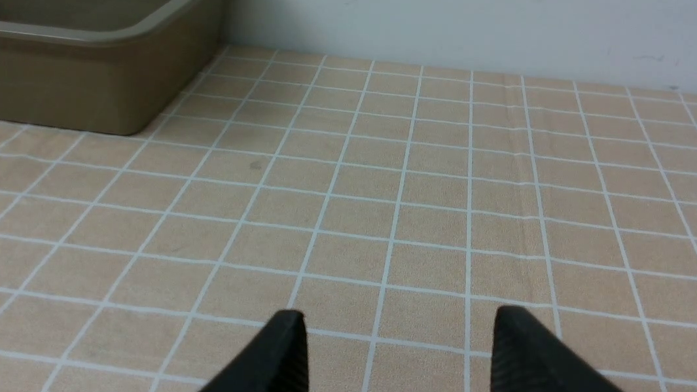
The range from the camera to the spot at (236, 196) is 0.397 m.
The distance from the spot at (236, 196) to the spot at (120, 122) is 0.114 m.
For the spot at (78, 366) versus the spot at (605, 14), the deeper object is the spot at (605, 14).
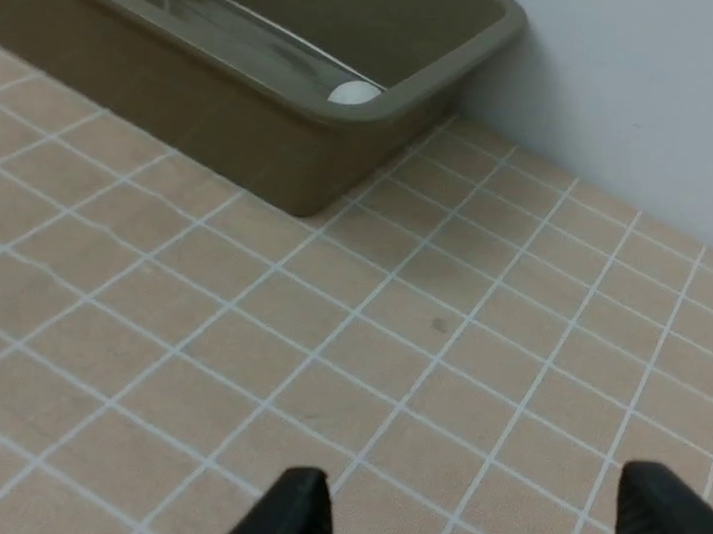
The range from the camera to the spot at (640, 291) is 0.518 m.
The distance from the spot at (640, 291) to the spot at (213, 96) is 0.265 m.
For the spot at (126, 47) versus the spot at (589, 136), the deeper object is the spot at (589, 136).
